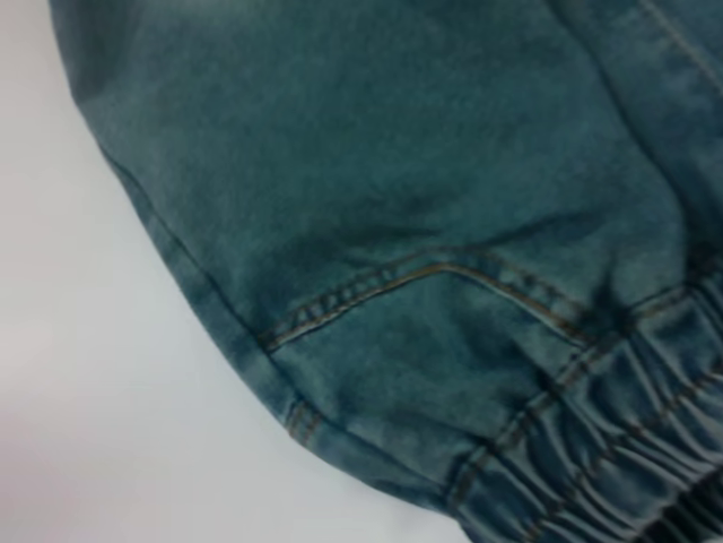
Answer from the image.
The photo places the spot at (254,321) at a depth of 0.243 m.
The spot at (266,278) sits 0.244 m from the camera.
Measured from the camera, the spot at (93,448) is 0.251 m away.
The distance from the camera to the spot at (121,513) is 0.241 m.
In this image, the depth of the spot at (354,217) is roughly 0.242 m.
